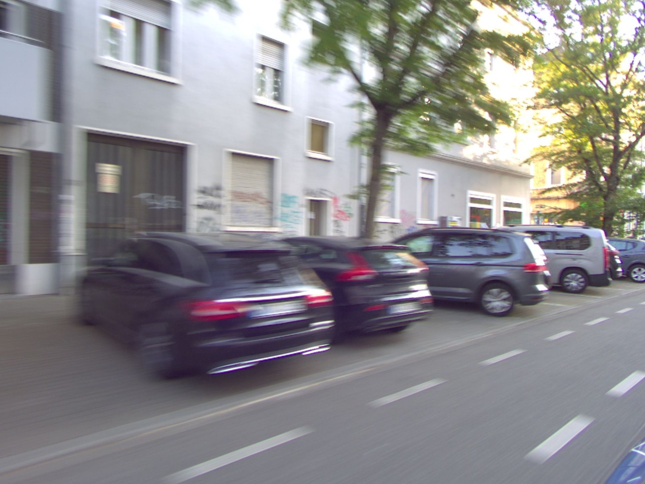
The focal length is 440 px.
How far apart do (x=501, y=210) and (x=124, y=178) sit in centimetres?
1846

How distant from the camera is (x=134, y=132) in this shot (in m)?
9.79

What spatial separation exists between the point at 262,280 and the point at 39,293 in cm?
673

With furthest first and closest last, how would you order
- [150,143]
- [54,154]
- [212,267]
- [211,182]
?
[211,182], [150,143], [54,154], [212,267]

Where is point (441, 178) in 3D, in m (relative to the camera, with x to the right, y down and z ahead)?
(4.93, -2.56, 18.71)

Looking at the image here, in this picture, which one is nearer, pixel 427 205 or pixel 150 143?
pixel 150 143

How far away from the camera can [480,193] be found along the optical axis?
2104 cm

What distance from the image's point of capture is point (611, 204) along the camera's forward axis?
61.5ft

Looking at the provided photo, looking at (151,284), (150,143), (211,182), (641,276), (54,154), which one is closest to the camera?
(151,284)

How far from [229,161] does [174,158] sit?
146cm

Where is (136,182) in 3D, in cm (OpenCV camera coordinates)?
(-438, -134, 1003)

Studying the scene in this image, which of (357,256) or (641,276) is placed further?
(641,276)

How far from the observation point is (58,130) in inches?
342

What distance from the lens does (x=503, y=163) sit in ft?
74.0

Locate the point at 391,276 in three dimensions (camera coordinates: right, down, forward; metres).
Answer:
(0.91, 0.44, 5.92)

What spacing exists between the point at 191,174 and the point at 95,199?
2377mm

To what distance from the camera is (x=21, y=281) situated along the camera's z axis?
834cm

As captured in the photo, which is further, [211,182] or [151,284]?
[211,182]

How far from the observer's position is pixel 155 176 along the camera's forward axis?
10.4 m

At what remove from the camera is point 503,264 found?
8.64 m

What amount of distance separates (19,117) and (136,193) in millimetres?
3165

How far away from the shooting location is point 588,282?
12.4 metres

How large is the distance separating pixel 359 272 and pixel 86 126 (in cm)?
701
